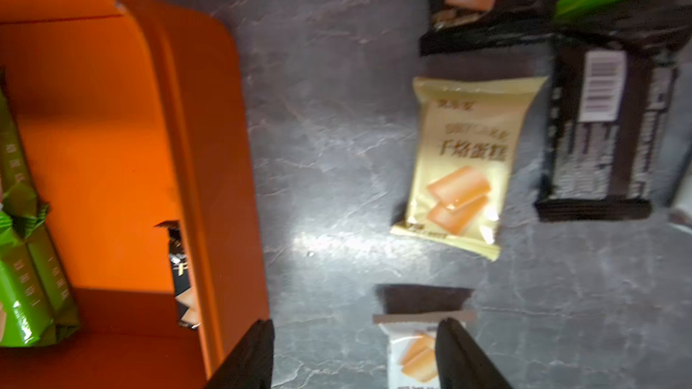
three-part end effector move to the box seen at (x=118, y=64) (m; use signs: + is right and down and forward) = [-0.12, -0.06, 0.10]
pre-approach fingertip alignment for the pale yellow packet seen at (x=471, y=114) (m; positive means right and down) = [0.05, -0.04]
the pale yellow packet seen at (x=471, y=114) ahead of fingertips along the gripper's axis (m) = 0.07
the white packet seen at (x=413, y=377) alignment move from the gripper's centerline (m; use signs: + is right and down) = [0.03, 0.09]
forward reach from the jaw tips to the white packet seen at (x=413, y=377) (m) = 0.05
